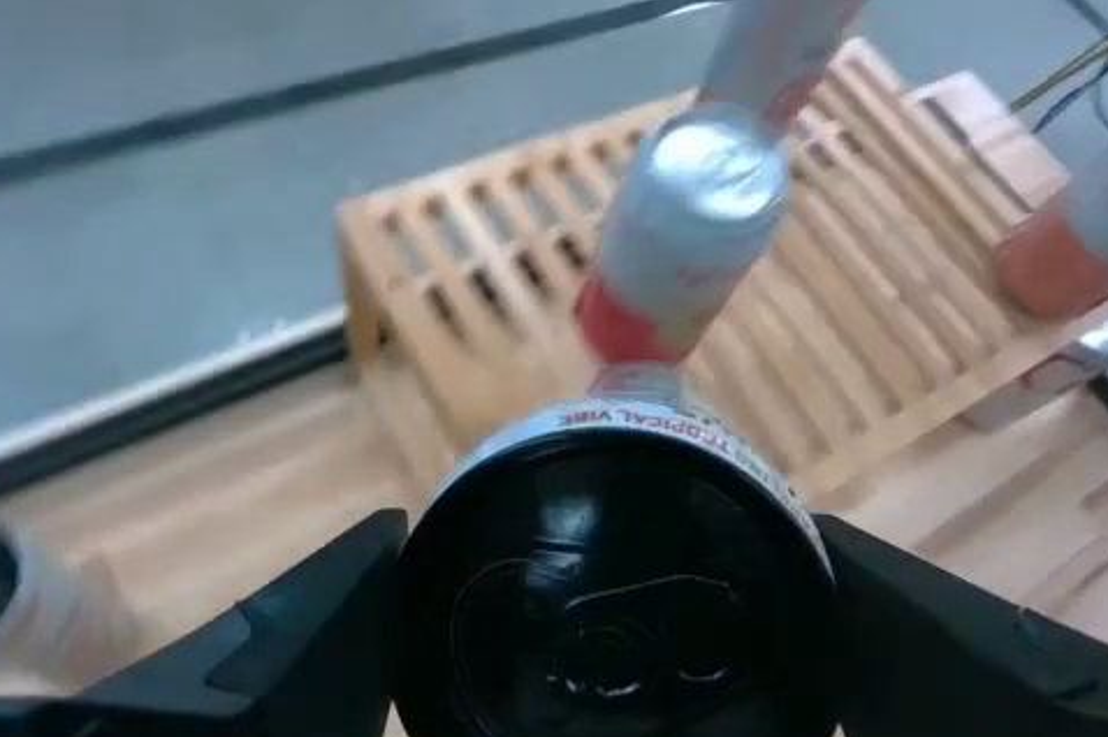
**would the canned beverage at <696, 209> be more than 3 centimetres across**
Yes

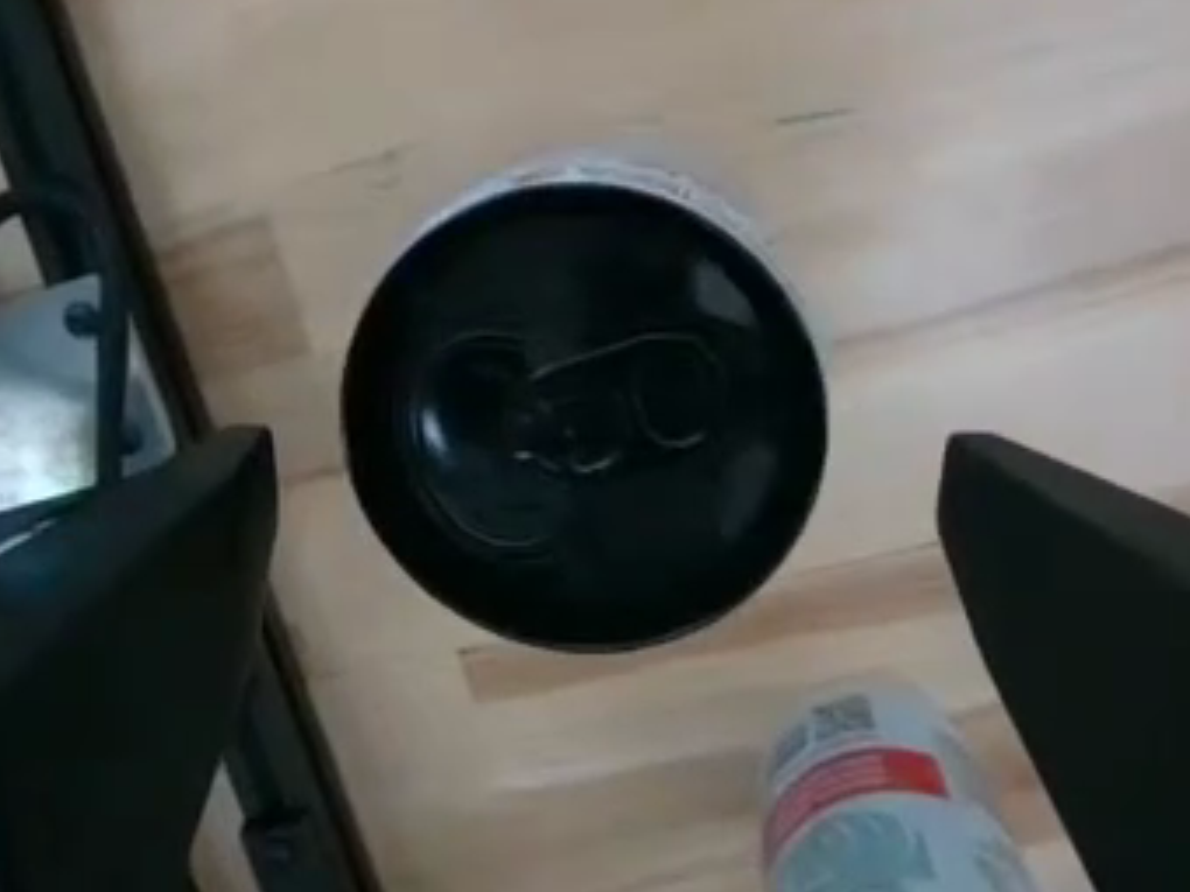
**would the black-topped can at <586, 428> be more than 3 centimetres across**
Yes

